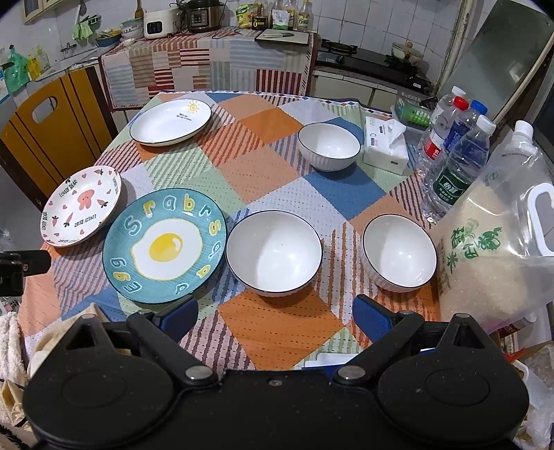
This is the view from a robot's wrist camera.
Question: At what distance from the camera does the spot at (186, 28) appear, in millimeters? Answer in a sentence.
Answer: Relative to the camera, the spot at (186, 28) sits at a depth of 1221 mm.

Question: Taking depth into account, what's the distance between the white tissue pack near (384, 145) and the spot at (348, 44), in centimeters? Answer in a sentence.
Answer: In the real scene, the white tissue pack near (384, 145) and the spot at (348, 44) are separated by 142.0 cm, point to point.

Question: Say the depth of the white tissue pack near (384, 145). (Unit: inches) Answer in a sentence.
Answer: The white tissue pack near (384, 145) sits 18.6 in from the camera.

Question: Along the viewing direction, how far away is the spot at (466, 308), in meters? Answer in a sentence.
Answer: Relative to the camera, the spot at (466, 308) sits at a depth of 0.257 m.

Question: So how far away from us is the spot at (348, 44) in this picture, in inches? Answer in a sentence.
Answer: The spot at (348, 44) is at a depth of 51.6 in.

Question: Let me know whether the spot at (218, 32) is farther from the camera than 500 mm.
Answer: yes

